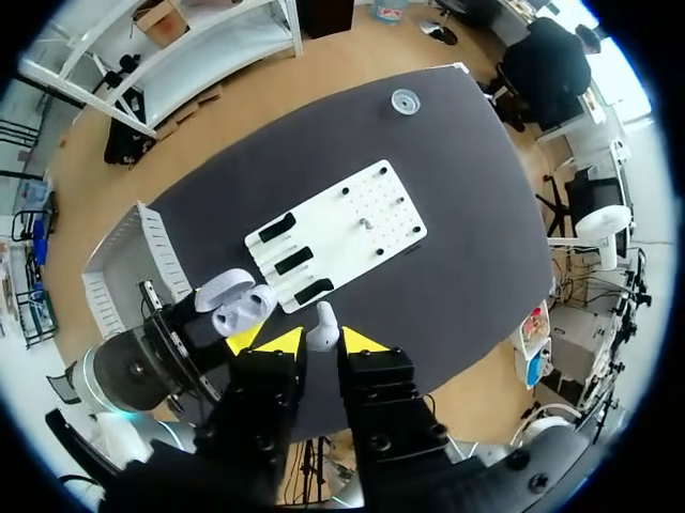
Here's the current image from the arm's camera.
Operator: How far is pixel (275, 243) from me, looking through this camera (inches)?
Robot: Roughly 15.2 inches.
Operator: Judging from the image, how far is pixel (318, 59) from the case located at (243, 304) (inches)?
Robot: Roughly 62.1 inches.
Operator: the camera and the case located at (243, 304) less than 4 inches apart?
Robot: No.
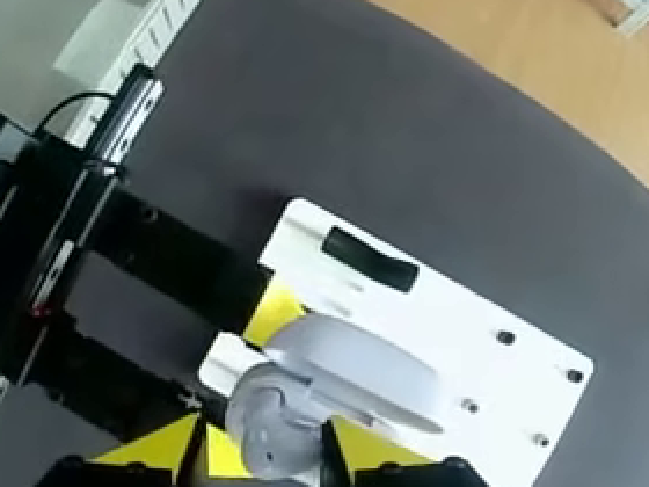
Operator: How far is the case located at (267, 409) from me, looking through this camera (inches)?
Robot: Roughly 4.5 inches.
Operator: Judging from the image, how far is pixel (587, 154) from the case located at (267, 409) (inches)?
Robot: Roughly 15.6 inches.
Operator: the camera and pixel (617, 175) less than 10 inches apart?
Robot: No.
